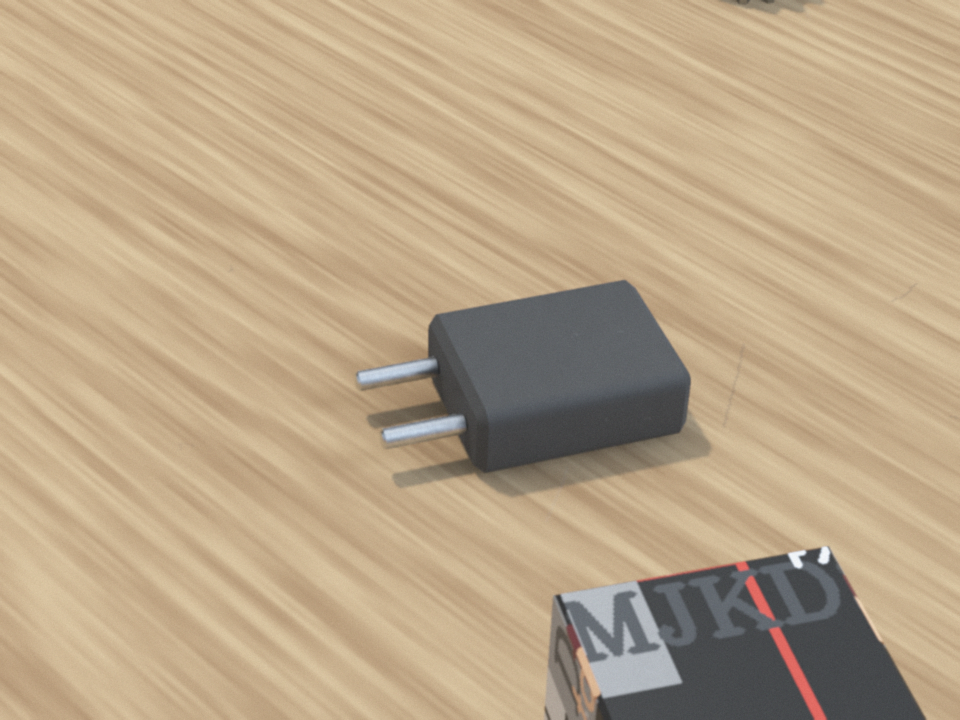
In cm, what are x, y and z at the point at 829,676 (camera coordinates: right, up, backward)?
(4.5, -4.1, -26.1)

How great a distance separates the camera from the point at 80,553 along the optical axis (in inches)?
15.50

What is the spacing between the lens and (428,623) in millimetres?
382

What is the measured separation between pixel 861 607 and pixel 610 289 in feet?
0.56

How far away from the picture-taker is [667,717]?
10.05 inches

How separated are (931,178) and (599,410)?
139 millimetres

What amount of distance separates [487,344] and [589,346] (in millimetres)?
21

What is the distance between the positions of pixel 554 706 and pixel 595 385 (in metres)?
0.14

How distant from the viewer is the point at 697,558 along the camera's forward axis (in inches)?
15.65

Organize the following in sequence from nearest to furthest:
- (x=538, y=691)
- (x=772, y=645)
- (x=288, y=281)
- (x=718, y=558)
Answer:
1. (x=772, y=645)
2. (x=538, y=691)
3. (x=718, y=558)
4. (x=288, y=281)

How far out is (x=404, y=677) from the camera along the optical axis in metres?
0.37

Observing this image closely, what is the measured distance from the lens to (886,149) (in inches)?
20.16

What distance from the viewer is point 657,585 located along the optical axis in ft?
0.90

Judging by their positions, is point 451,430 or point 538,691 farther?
point 451,430

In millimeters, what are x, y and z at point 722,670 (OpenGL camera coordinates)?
(32, -40, -262)

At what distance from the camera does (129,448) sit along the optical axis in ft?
1.37

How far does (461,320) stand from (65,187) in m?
0.12

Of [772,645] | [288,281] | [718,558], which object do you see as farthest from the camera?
[288,281]

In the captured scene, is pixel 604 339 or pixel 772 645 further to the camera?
pixel 604 339

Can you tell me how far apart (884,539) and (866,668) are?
14.4 cm

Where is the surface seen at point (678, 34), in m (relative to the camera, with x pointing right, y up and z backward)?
(0.055, 0.090, -0.553)

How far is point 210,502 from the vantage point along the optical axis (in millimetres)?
406
